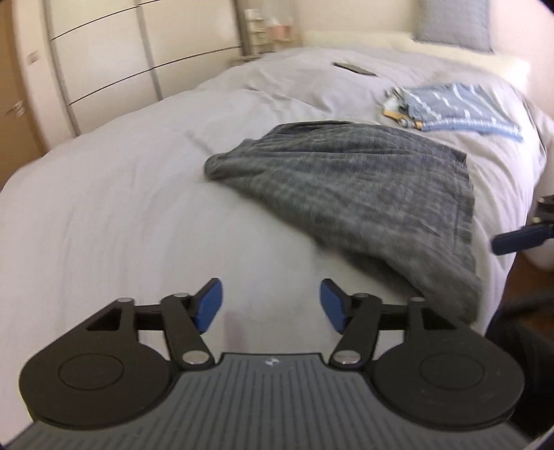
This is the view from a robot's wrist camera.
The dark grey garment near [350, 180] appears at a camera distance of 27.2 cm.
The estimated distance from the dark grey garment near [350, 180] to point [308, 218] is 8.1 cm.
Measured from the camera, point [321, 126] is 38.8 cm away.
From the lens, point [233, 278] is about 19.6 cm away.
Of the two, point [308, 218] and point [308, 288], the farther is point [308, 218].
A straight line from point [233, 278] to point [321, 126] would be 29.5 cm long.
